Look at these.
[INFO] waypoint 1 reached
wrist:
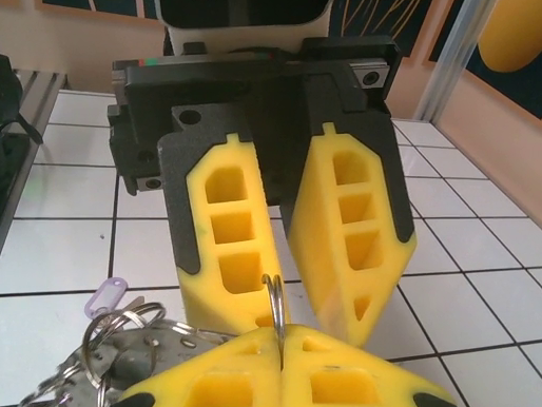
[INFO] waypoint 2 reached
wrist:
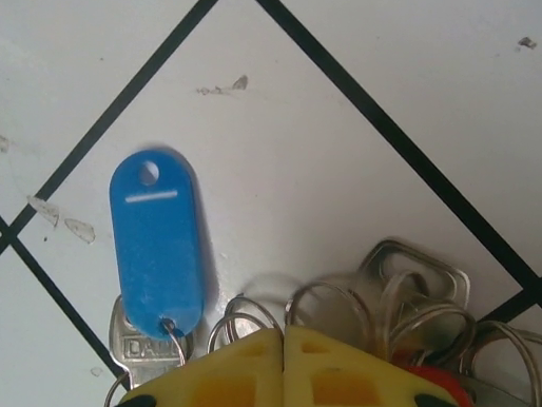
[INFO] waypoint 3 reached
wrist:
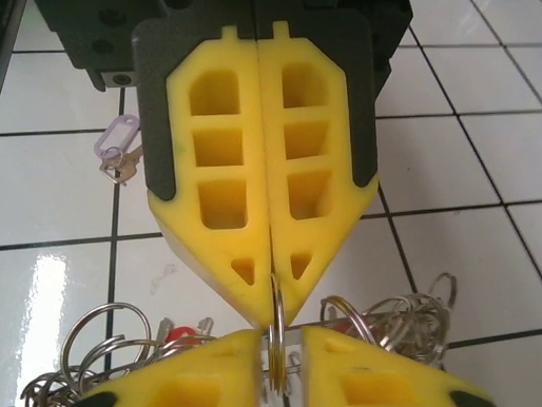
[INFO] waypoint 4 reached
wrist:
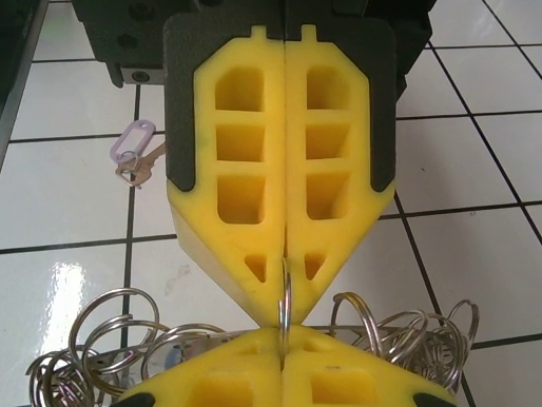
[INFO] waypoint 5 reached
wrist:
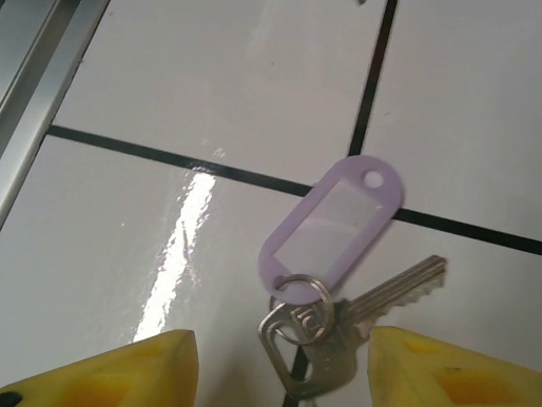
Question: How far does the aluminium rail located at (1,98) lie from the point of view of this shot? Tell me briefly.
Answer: 14.2 cm.

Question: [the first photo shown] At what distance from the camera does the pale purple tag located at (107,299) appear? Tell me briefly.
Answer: 37.1 cm, roughly.

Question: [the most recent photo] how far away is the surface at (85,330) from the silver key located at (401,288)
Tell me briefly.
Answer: About 8.7 cm apart.

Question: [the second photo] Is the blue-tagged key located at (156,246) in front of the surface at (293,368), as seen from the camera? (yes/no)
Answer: no

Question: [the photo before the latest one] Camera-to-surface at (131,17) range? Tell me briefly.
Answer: Approximately 10.9 cm.

